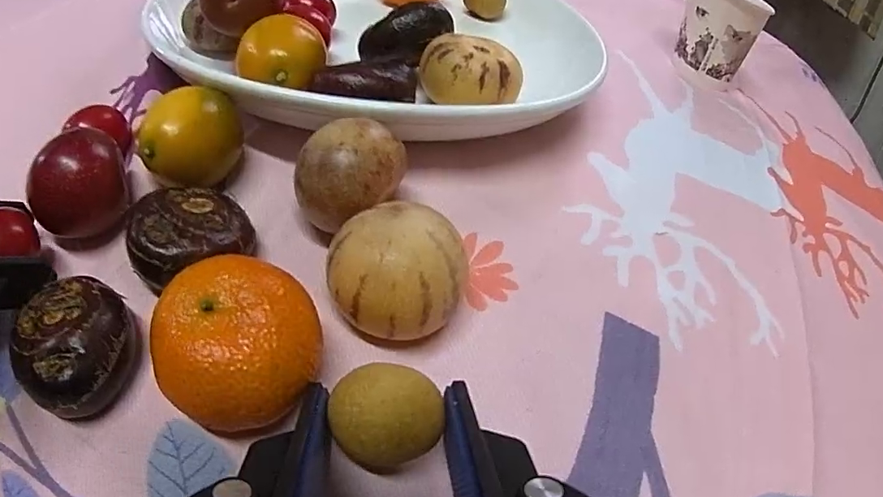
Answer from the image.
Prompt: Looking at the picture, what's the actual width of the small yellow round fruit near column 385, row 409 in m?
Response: 0.027 m

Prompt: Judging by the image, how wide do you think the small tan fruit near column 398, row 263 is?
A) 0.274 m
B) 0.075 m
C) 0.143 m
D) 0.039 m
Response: D

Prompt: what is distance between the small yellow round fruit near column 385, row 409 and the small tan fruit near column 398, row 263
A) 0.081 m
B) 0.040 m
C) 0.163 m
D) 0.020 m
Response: B

